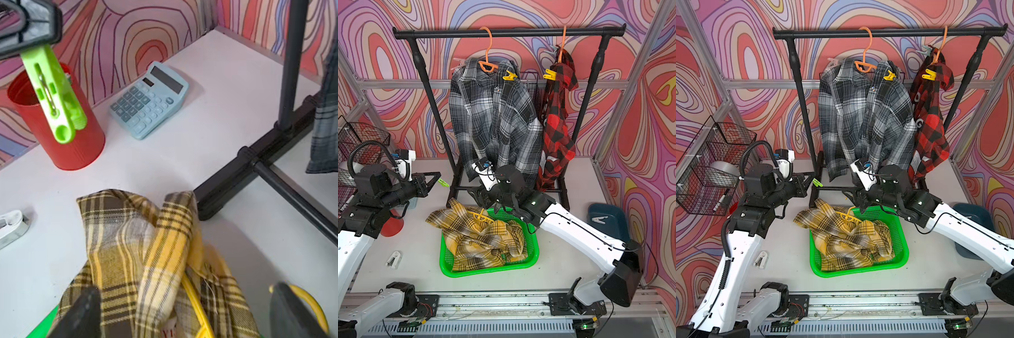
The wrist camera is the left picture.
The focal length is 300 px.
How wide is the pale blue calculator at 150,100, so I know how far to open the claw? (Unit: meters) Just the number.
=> 0.150
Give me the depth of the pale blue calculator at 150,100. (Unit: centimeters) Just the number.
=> 61.1
